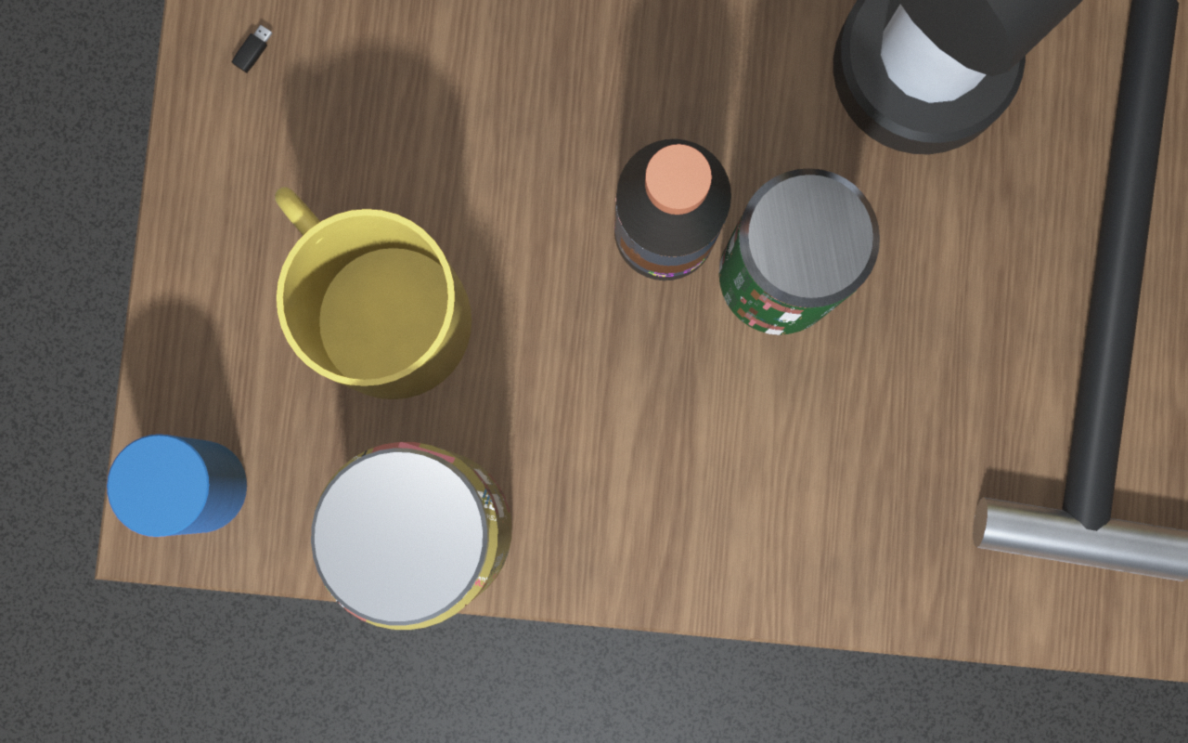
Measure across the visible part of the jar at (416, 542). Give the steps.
Real size ≈ 8.3 cm
Edges: (351, 460), (466, 604)
Size in pixels = √((466 − 351)² + (604 − 460)²) = 184 px
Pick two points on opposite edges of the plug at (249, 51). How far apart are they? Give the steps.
Real size ≈ 2.7 cm
Edges: (238, 68), (265, 29)
Size in pixels = √((265 − 238)² + (68 − 29)²) = 47 px
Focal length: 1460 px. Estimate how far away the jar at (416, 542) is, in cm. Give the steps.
Distance from the camera = focal length × real size / size in pixels = 1460 × 8.3 / 184 = 65.9 cm
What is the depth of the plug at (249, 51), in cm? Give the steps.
Distance from the camera = focal length × real size / size in pixels = 1460 × 2.7 / 47 = 83.9 cm
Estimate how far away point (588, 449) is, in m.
0.79
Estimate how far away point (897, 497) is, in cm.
79.0
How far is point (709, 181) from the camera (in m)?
0.67
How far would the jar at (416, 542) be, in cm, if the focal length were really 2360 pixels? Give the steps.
Distance from the camera = focal length × real size / size in pixels = 2360 × 8.3 / 184 = 106.5 cm
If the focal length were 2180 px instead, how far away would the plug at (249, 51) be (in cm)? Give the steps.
Distance from the camera = focal length × real size / size in pixels = 2180 × 2.7 / 47 = 125.2 cm
